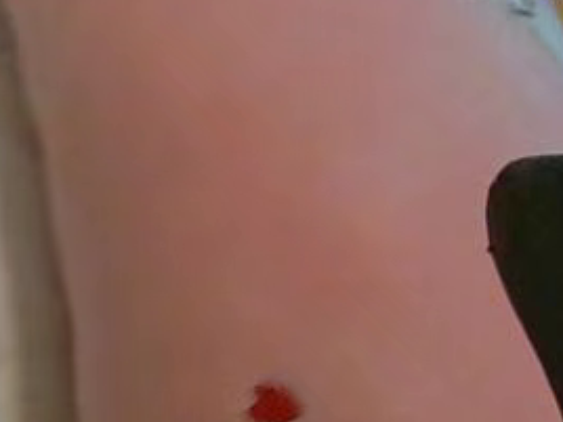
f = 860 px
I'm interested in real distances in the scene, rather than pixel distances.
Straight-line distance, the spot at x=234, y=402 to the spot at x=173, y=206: fifty-five millimetres.
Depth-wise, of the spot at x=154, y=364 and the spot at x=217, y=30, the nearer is the spot at x=154, y=364.
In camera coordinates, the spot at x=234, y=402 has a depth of one hundred eighty-six millimetres.
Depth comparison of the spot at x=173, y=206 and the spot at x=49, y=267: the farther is the spot at x=49, y=267.
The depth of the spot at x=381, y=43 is two hundred fifty millimetres.
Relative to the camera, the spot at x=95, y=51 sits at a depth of two hundred fifty millimetres.
